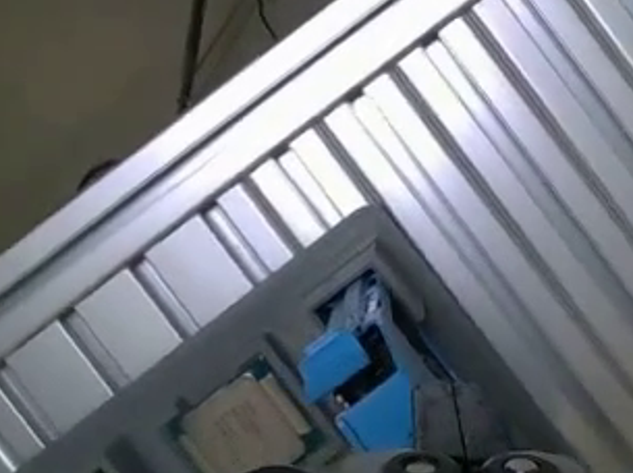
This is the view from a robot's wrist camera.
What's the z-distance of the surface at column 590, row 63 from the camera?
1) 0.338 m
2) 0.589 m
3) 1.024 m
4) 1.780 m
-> 1)
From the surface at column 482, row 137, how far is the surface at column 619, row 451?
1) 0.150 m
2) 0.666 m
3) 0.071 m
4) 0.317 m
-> 1)
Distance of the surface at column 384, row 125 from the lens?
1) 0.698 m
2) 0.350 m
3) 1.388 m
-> 2)
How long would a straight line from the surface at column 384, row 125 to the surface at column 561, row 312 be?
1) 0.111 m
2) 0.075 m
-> 1)
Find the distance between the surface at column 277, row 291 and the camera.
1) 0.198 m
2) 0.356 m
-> 2)
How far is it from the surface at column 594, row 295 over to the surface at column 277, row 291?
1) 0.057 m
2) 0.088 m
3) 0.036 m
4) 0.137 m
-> 4)
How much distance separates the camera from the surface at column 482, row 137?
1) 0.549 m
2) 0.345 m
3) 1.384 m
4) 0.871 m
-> 2)
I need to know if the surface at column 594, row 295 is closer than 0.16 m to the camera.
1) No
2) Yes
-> 1)
